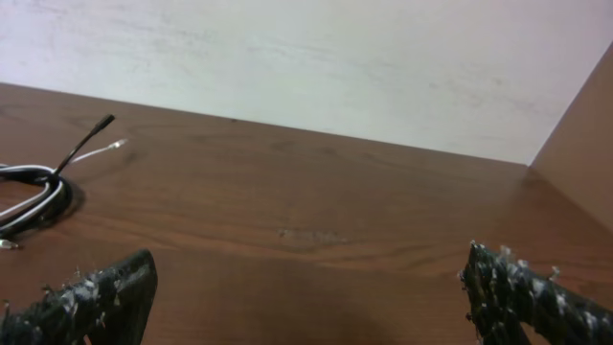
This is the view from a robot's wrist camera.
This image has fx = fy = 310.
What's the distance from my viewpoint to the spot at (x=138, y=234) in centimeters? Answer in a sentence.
As far as I can tell, the spot at (x=138, y=234) is 31.8 centimeters from the camera.
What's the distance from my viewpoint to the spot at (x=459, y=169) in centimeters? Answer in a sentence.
As far as I can tell, the spot at (x=459, y=169) is 59.6 centimeters from the camera.
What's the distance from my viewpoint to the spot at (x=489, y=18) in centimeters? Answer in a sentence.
As far as I can tell, the spot at (x=489, y=18) is 53.2 centimeters from the camera.
